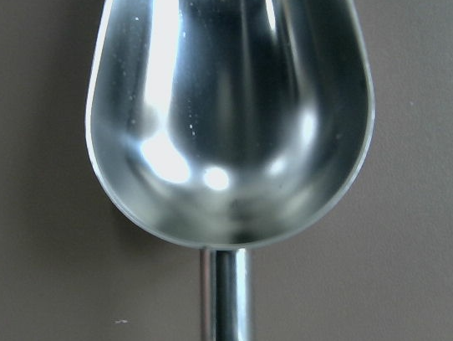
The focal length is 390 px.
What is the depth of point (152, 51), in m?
0.143
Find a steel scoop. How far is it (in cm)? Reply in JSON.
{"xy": [229, 101], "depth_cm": 14.3}
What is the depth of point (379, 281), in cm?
16.6
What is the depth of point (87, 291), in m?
0.186
